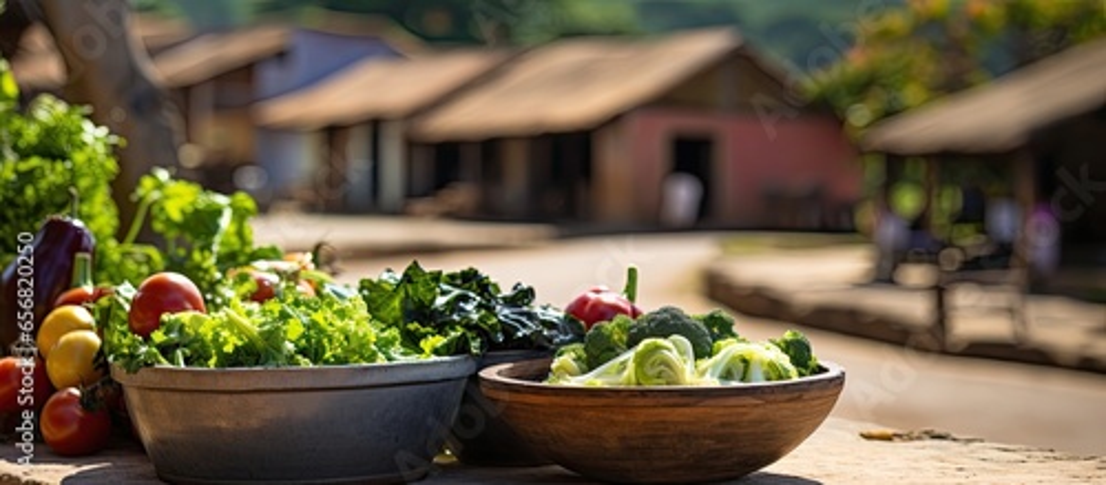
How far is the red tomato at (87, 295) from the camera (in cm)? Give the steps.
Edge pixels: (58, 296), (111, 293)
Actual size ≈ 10.8 cm
Size in pixels = √((111 − 58)² + (296 − 293)²) = 53 px
Focal length ≈ 1740 px
Distance from the camera = focal length × actual size / size in pixels = 1740 × 10.8 / 53 = 354.6 cm
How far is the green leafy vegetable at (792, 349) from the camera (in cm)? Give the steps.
Edge pixels: (783, 333), (818, 372)
Actual size ≈ 8.6 cm
Size in pixels = √((818 − 783)² + (372 − 333)²) = 52 px
Distance from the camera = focal length × actual size / size in pixels = 1740 × 8.6 / 52 = 287.8 cm
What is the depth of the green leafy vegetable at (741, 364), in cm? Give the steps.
Edge pixels: (696, 369), (797, 369)
Actual size ≈ 16.0 cm
Size in pixels = 797 − 696 = 101 px
Distance from the camera = focal length × actual size / size in pixels = 1740 × 16.0 / 101 = 275.6 cm
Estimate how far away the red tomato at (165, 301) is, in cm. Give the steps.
Edge pixels: (128, 323), (200, 291)
Actual size ≈ 13.9 cm
Size in pixels = √((200 − 128)² + (323 − 291)²) = 79 px
Distance from the camera = focal length × actual size / size in pixels = 1740 × 13.9 / 79 = 306.2 cm
